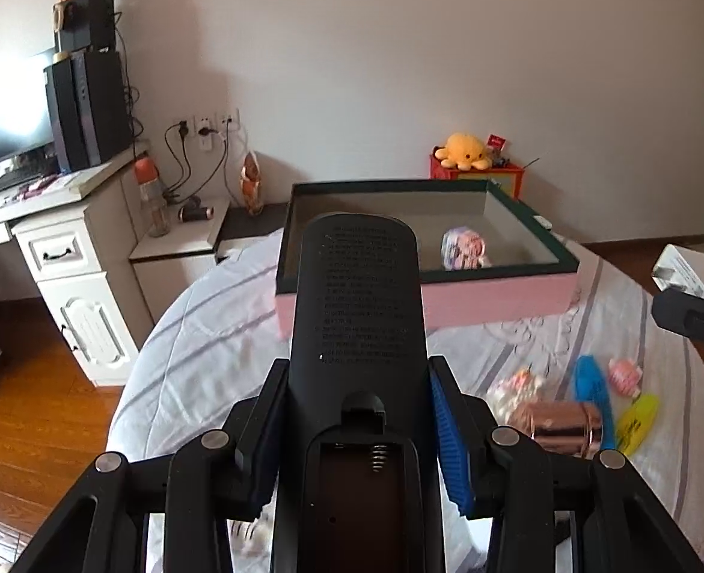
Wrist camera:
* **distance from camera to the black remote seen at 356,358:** 10.4 cm
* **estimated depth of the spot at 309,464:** 8.3 cm
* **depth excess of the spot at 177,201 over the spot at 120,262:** 34.1 cm
